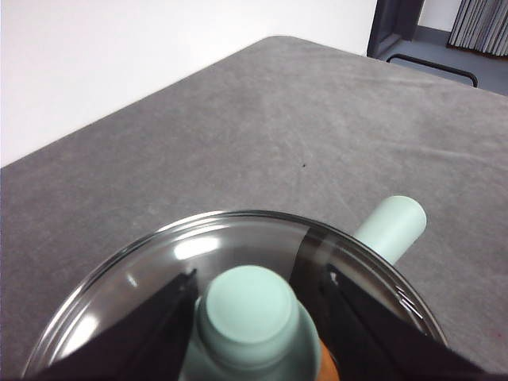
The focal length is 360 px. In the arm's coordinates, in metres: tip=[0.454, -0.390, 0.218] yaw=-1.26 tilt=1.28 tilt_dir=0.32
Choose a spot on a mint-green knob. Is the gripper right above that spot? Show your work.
Mint-green knob: pixel (248, 305)
Where the gripper would land: (262, 277)
Offset right in the image ≈ -0.004 m
Offset up in the image ≈ -0.013 m
Image right, in the arm's axes = (cos(yaw), sin(yaw)) = (cos(-1.26), sin(-1.26)) = (0.306, -0.952)
Image up, in the arm's axes = (-sin(yaw), cos(yaw)) = (0.952, 0.306)
Move = offset right · image right + offset up · image up = -0.004 · (0.306, -0.952) + (-0.013) · (0.952, 0.306) = (-0.014, 0.000) m
Goal = tip + move = (0.454, -0.390) + (-0.014, 0.000) = (0.440, -0.390) m
Distance to move = √((-0.014)² + 0.000²) = 0.014 m
Lined up (within 0.02 m)? 0.014 < 0.02, so yes
